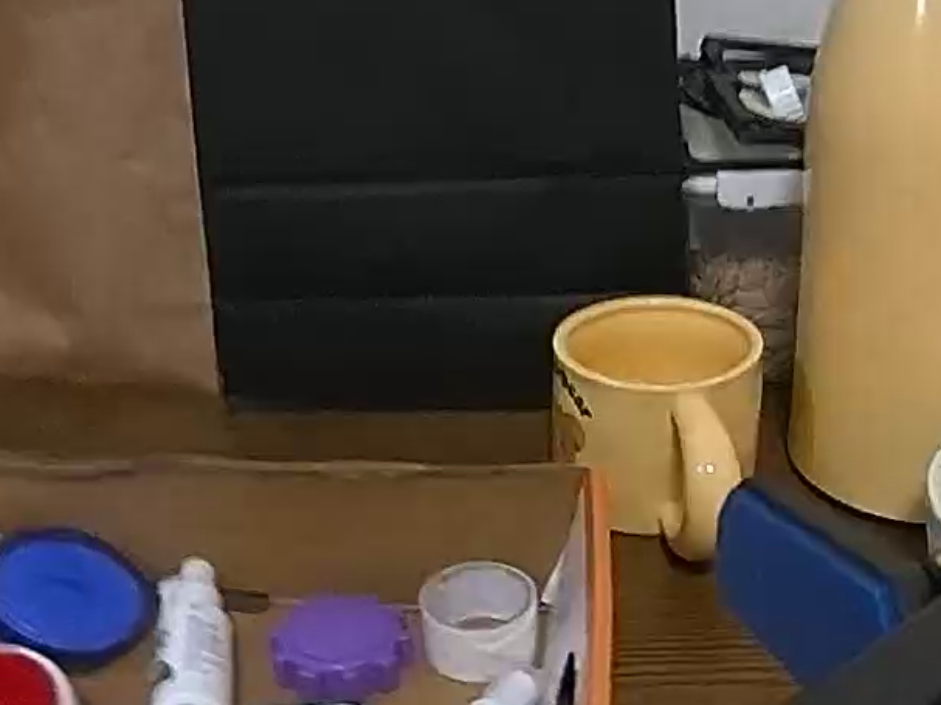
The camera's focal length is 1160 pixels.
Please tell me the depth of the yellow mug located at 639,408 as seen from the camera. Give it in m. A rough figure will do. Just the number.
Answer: 0.46
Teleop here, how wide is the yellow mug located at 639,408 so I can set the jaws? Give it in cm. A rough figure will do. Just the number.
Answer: 9
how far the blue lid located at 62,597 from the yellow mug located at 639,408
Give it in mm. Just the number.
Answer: 246
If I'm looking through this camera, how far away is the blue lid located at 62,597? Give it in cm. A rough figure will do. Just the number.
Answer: 43
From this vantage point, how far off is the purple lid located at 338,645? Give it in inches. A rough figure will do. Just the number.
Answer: 16
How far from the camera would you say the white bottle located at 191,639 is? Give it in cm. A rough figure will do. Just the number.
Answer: 40
